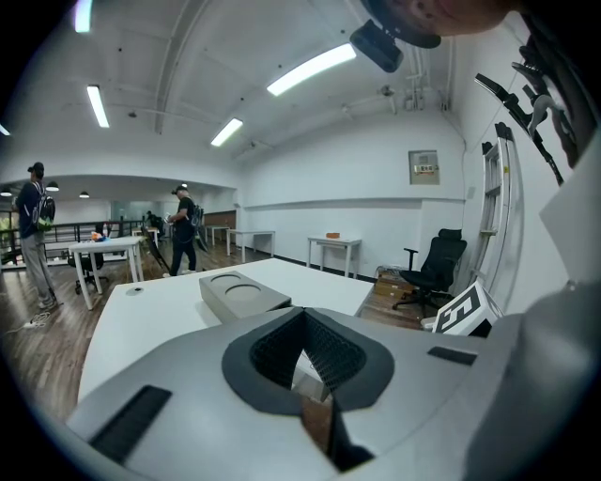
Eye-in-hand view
The distance of the box near x=243, y=293 from pixel x=294, y=162 is about 11.4ft.
The distance of pixel x=373, y=128 from pixel x=389, y=274 is about 8.5ft.
The distance of pixel x=400, y=209 from pixel x=346, y=209 is about 3.2ft.
